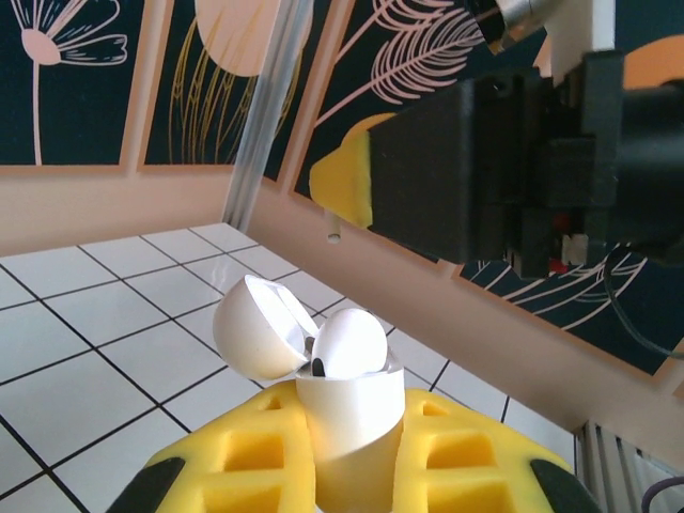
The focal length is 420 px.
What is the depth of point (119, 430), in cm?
36.3
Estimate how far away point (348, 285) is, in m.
0.80
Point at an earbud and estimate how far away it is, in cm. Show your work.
Location: (350, 346)
Endpoints: (313, 344), (386, 344)
Apparent span = 386 − 313 = 73 px
Actual span ≈ 1.4 cm
Depth = focal length × actual span / apparent span = 420 × 1.4 / 73 = 8.1 cm
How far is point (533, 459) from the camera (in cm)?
6.2
